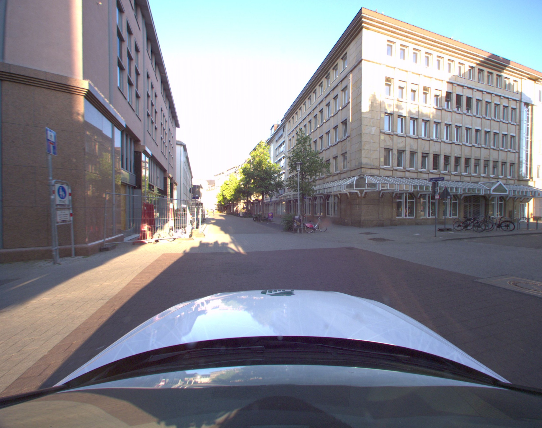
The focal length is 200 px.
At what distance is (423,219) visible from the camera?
18.9m

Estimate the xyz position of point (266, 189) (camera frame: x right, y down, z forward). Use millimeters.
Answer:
(-1171, -3094, 27495)

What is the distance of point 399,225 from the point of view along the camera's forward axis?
56.9 feet

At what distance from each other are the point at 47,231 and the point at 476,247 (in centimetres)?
1530

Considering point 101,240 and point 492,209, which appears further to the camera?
point 492,209

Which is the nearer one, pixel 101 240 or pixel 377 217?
pixel 101 240

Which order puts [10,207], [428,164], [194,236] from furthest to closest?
1. [428,164]
2. [194,236]
3. [10,207]

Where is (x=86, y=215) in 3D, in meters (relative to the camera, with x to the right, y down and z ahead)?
(-6.07, 0.08, 6.56)

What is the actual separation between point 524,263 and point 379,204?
11.8m

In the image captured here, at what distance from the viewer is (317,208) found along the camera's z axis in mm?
23988

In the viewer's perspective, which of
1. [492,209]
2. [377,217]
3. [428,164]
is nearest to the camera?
[377,217]

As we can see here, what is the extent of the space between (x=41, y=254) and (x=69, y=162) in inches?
111

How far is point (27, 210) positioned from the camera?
233 inches

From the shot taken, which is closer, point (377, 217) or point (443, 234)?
point (443, 234)

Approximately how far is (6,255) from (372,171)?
1988 cm

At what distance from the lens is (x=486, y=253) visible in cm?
725

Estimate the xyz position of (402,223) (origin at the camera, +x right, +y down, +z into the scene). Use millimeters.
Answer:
(11390, 916, 18087)

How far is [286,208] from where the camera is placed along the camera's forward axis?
112 ft

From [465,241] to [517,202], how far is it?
2298 centimetres

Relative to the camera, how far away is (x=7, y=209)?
5710mm

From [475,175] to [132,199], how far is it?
100 ft

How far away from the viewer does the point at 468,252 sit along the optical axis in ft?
24.1

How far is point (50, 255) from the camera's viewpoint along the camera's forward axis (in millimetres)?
6076
